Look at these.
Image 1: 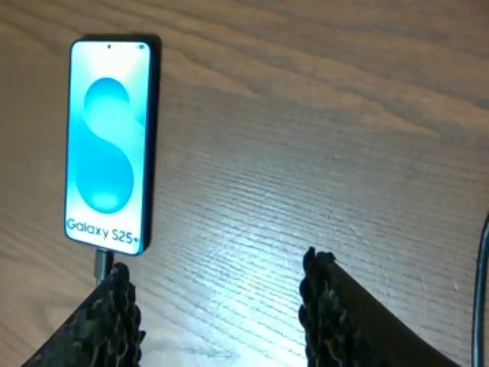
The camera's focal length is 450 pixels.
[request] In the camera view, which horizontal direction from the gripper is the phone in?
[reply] left
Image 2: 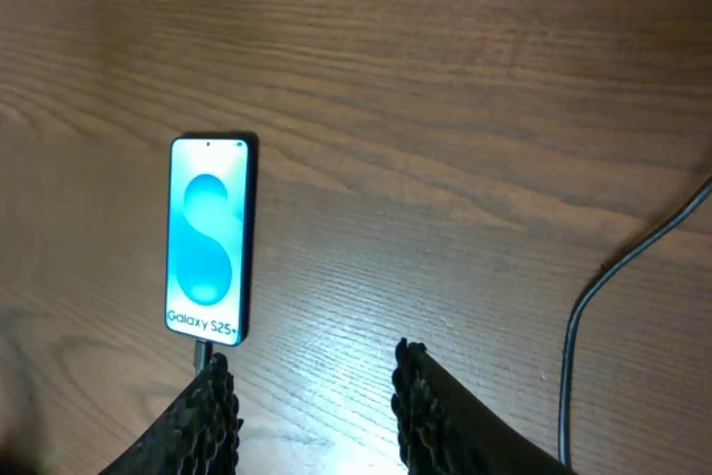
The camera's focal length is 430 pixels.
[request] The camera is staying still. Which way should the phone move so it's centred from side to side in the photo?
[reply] right
